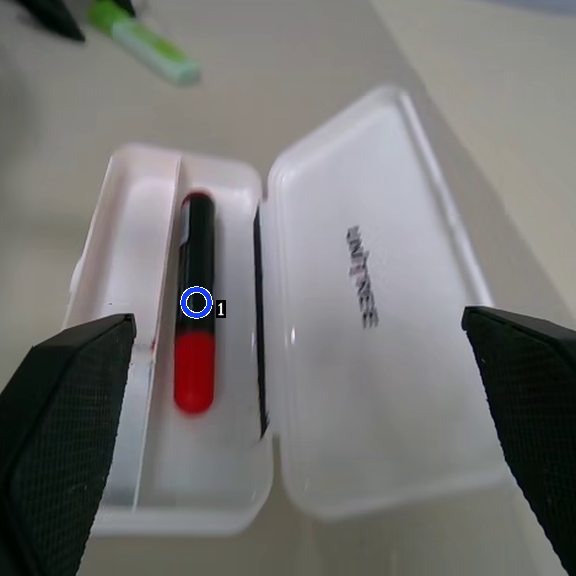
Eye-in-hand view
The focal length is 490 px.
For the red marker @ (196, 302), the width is 1.6 cm.
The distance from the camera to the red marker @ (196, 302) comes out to 21.4 cm.
